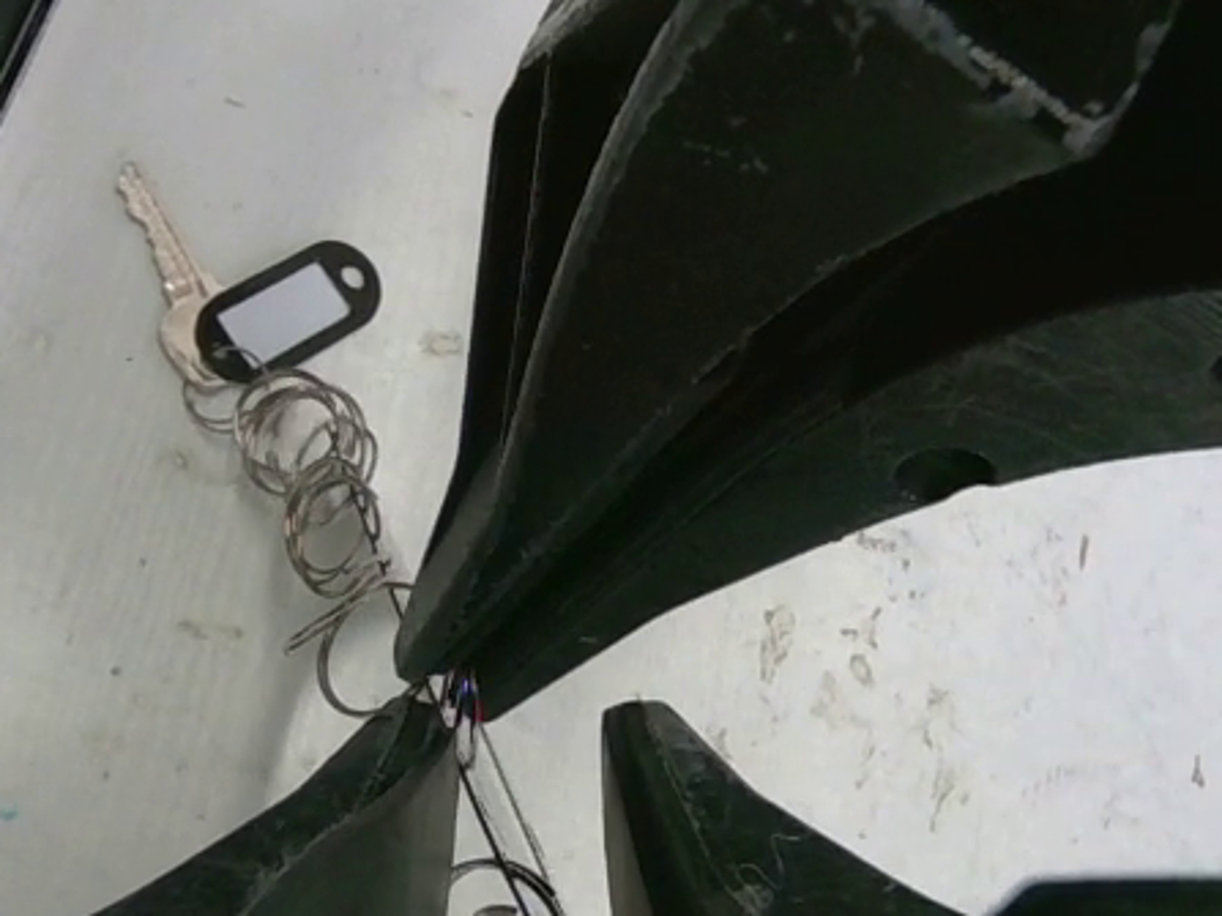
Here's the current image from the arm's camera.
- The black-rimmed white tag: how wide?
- 0.022 metres
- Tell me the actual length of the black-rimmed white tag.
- 0.046 metres
